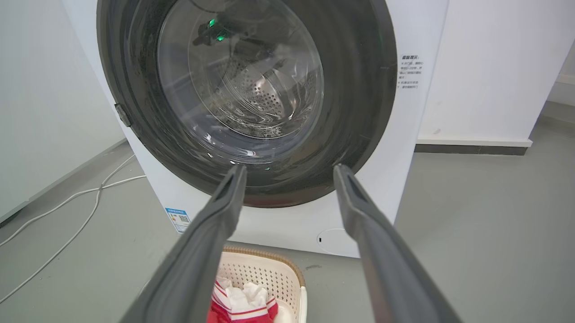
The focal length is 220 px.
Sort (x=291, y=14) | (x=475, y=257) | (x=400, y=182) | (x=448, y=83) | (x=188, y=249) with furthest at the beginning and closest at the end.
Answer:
1. (x=448, y=83)
2. (x=475, y=257)
3. (x=400, y=182)
4. (x=291, y=14)
5. (x=188, y=249)

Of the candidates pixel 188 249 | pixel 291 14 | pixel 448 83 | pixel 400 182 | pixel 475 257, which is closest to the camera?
pixel 188 249

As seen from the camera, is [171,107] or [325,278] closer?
[171,107]

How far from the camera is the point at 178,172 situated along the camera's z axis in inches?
19.18

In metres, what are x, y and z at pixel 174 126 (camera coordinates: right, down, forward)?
(-0.225, -0.067, 0.448)

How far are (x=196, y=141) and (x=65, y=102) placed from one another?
39.21 inches

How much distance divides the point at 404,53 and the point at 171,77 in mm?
398

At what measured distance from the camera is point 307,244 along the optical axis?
59.2 centimetres

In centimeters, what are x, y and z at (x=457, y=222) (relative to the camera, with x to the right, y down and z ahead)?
(52.0, 19.5, 66.1)

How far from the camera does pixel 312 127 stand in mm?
392

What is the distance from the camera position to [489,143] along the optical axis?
91.0cm

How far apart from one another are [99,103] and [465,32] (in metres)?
1.634

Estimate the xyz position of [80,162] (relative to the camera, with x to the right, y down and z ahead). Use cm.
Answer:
(-101.8, 1.8, 106.5)

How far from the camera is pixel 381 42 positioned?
27.4 cm

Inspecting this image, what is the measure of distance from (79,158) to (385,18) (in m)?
1.398

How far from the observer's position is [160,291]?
0.201ft

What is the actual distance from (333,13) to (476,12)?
29.91 inches

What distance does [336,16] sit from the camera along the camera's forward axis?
11.01 inches

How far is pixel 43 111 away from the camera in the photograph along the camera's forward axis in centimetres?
89.6

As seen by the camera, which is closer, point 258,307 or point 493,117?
point 258,307

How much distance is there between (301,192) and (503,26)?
89.5 centimetres

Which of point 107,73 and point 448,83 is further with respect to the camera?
point 448,83

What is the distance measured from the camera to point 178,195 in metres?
0.590
